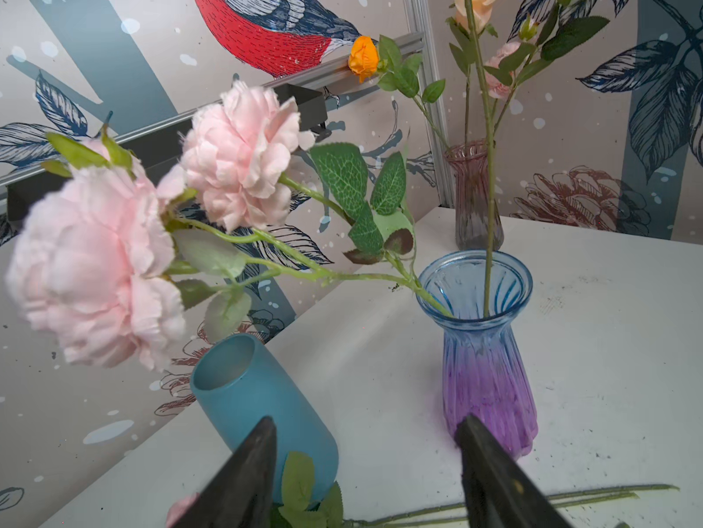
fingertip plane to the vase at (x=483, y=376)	5.7 in
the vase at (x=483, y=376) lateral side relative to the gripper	right
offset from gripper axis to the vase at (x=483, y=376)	right by 4.6 in; down by 5.4 in
